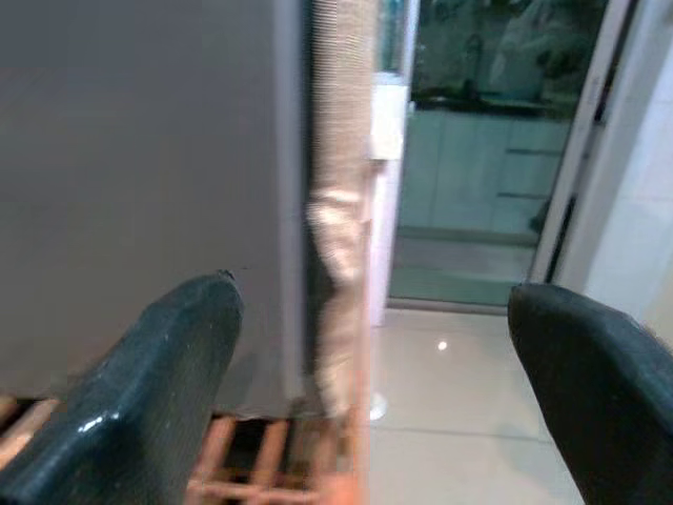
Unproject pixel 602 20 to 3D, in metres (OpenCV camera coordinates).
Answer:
(0.665, -0.602, 1.089)

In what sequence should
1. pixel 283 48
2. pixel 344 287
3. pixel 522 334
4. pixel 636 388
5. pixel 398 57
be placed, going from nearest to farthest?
1. pixel 636 388
2. pixel 522 334
3. pixel 283 48
4. pixel 344 287
5. pixel 398 57

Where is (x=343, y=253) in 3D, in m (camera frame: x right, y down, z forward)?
(0.001, -0.001, 0.250)

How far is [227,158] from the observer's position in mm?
228

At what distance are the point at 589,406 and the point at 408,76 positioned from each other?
1.10 m

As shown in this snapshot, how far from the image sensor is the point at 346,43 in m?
0.21

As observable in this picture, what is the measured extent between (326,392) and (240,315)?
21.9 centimetres

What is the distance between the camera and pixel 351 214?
9.88 inches

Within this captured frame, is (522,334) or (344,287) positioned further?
(344,287)

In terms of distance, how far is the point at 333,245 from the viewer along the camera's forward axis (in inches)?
9.71

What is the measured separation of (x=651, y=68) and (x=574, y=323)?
4.218ft

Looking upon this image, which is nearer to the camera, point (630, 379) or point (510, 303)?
point (630, 379)

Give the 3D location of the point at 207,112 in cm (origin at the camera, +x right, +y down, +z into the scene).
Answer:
(-6.9, -7.3, 21.8)

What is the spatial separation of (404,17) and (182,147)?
957 mm

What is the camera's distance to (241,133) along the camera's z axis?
0.725ft

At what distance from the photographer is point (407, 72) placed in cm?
105.0

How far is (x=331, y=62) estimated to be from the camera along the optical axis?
0.20 metres

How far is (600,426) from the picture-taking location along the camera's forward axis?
67 millimetres

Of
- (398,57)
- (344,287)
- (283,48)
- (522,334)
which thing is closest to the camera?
(522,334)

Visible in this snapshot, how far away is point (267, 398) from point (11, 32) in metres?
0.26

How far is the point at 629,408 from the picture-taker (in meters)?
0.06

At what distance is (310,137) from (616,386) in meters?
0.19

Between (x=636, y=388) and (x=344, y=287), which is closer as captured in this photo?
(x=636, y=388)
